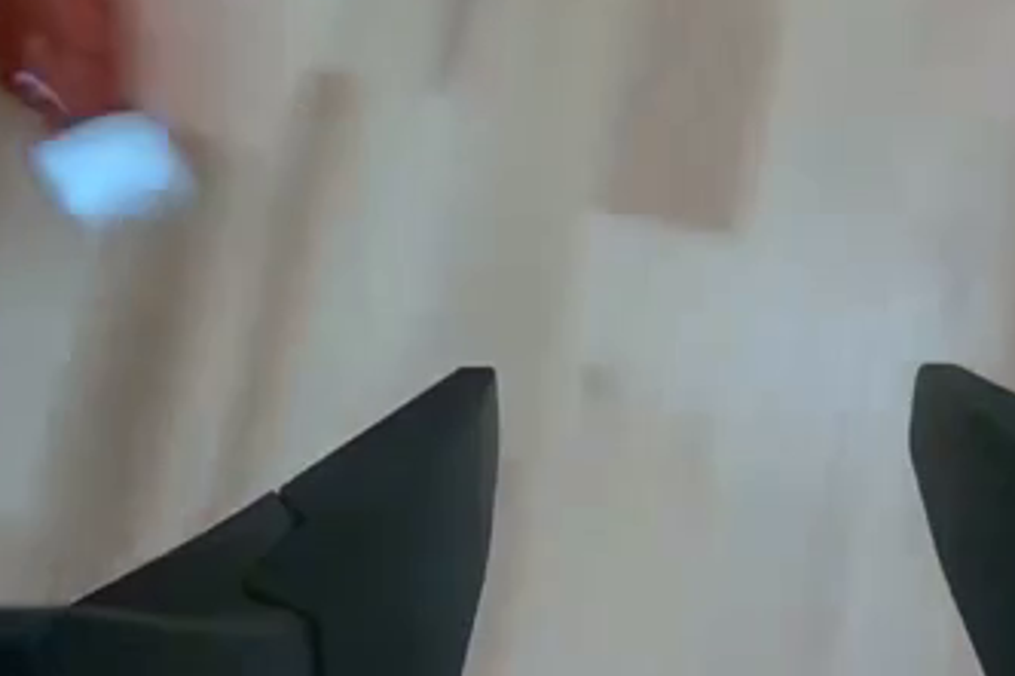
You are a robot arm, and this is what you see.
To grasp the white cap located at (108, 163), the gripper must open about 36 millimetres.
